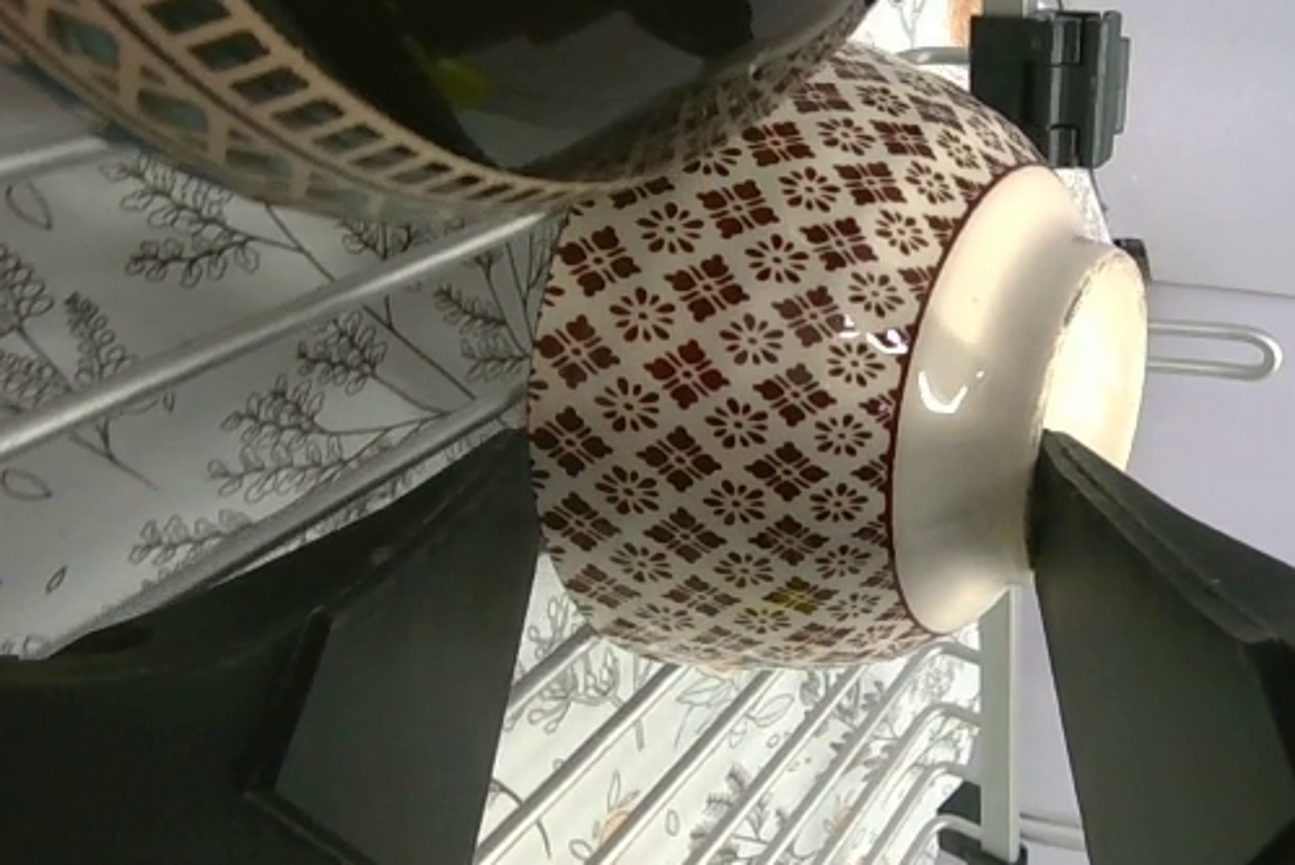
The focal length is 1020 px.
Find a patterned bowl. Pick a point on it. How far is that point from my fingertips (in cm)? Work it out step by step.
Where the fingertips would meet: pixel (785, 454), depth ≈ 14.9 cm
Patterned bowl: pixel (813, 338), depth ≈ 12.6 cm
Ahead = object depth − fingertip depth = 12.6 − 14.9 = -2.3 cm
Right of the fingertips ≈ 0.4 cm
Down from the fingertips ≈ -1.7 cm
Total distance = √(ahead² + right² + down²) = √((-2.3)² + 0.4² + (-1.7)²) = 2.9 cm
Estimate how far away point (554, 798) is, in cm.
22.6
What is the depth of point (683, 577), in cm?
13.5
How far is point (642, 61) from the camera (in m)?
0.080
